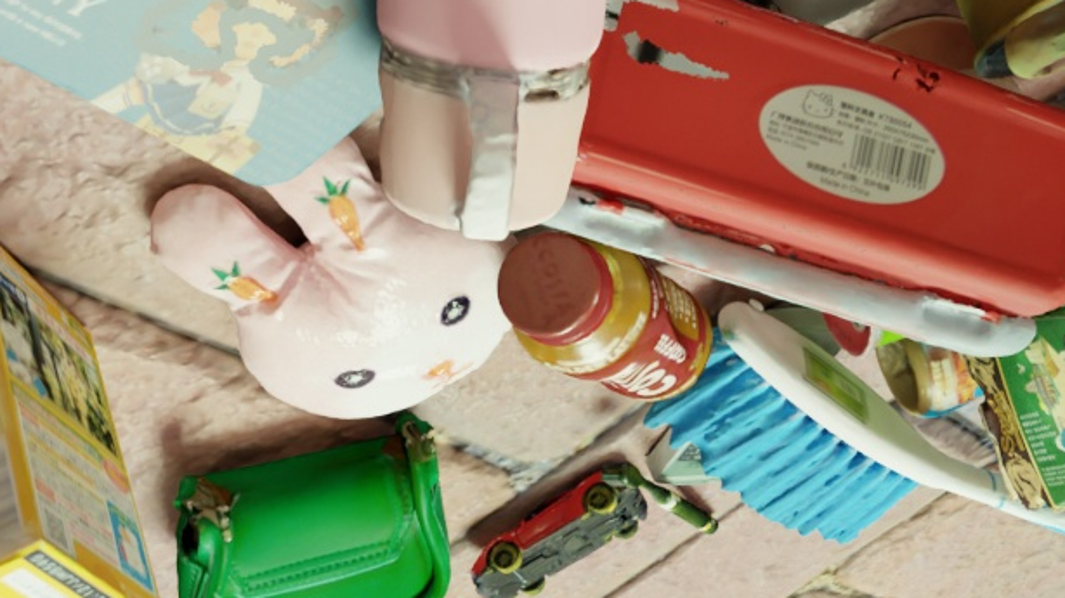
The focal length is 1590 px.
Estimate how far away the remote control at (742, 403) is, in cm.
85.2
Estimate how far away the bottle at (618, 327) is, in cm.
65.9
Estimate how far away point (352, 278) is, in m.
0.600
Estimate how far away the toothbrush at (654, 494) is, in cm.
88.7
